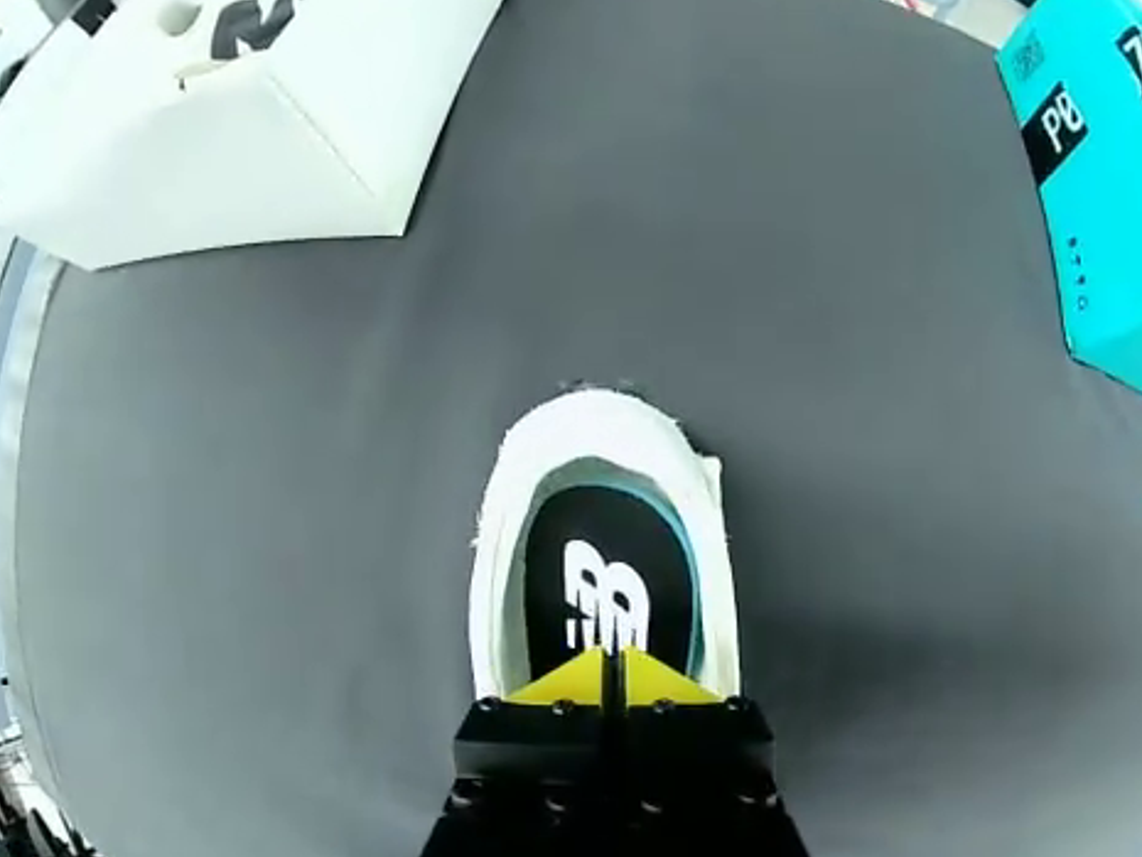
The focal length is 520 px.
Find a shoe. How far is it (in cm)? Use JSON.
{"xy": [598, 531], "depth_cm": 15.2}
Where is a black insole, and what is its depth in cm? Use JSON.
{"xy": [610, 580], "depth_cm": 15.3}
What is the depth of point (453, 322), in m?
0.23
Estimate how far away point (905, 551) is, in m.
0.22
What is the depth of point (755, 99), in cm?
24.2
